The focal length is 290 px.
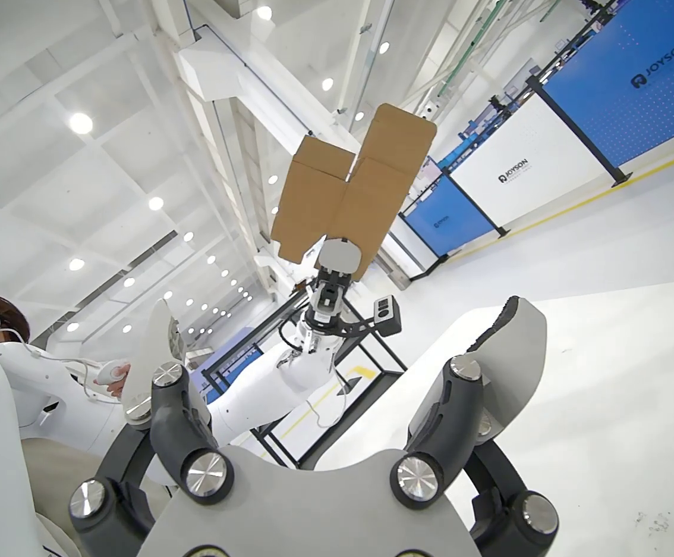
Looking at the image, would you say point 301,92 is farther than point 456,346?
Yes

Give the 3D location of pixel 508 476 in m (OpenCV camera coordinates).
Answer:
(0.049, 0.057, 0.079)

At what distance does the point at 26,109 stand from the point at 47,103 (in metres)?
0.181

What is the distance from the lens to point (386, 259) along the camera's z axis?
4.880 metres

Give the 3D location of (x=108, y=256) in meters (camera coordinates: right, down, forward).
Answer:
(-3.340, -0.317, 3.976)

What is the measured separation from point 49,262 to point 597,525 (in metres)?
4.978

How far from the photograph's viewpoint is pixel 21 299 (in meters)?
3.326

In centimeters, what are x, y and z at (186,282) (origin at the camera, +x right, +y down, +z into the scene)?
(-302.6, 9.3, 559.1)

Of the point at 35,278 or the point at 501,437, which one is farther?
the point at 35,278

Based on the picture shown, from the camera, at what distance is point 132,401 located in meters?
0.083

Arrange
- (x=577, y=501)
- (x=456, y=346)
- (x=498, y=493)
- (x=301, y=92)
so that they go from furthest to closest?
1. (x=301, y=92)
2. (x=456, y=346)
3. (x=577, y=501)
4. (x=498, y=493)

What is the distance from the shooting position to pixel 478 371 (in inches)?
3.28

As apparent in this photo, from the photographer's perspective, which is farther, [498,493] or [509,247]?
[509,247]

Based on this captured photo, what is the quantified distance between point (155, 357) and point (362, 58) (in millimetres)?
5027

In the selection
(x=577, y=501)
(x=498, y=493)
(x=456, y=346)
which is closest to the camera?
(x=498, y=493)

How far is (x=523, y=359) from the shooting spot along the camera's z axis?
0.088 metres

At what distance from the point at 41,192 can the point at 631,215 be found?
5199mm

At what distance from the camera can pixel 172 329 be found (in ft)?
0.356

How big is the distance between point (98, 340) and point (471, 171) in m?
6.361

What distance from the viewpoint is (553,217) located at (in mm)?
2806

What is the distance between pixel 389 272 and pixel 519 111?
9.412ft

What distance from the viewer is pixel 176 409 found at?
75mm

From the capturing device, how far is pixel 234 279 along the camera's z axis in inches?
230.88
